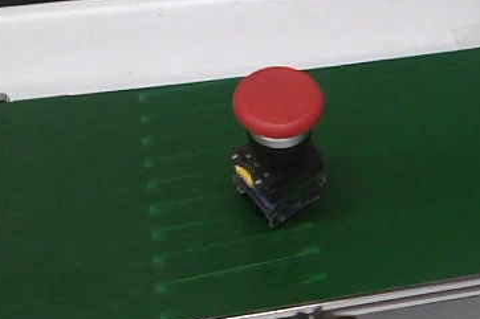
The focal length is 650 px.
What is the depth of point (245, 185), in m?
0.308
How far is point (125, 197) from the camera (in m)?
0.330
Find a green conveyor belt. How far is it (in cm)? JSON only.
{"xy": [57, 220], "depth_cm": 32.1}
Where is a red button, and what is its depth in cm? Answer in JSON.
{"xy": [277, 101], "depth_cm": 27.5}
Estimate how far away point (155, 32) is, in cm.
48.9
